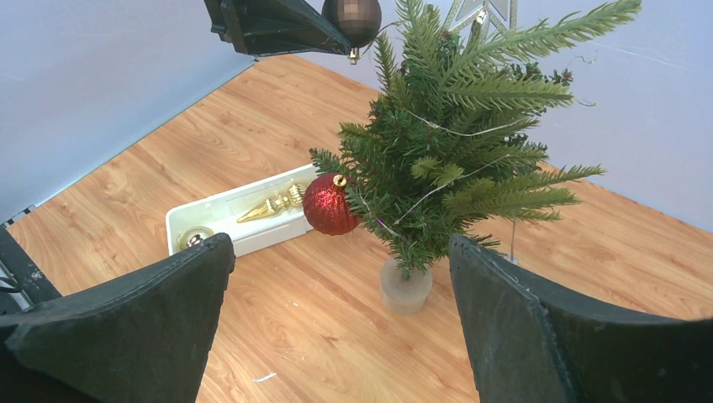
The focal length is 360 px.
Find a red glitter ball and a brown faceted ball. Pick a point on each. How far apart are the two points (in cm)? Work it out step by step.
Red glitter ball: pixel (330, 217), depth ~ 31.3 cm
Brown faceted ball: pixel (352, 16), depth ~ 27.0 cm
Gap across the image ~ 15.5 cm
Depth gap = 31.3 - 27.0 = 4.3 cm
Total distance = sqrt(gap across the image**2 + depth gap**2) = sqrt(15.5**2 + 4.3**2) = 16.1 cm
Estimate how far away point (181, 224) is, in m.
0.583
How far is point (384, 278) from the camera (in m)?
0.513
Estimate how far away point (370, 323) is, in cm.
51.8
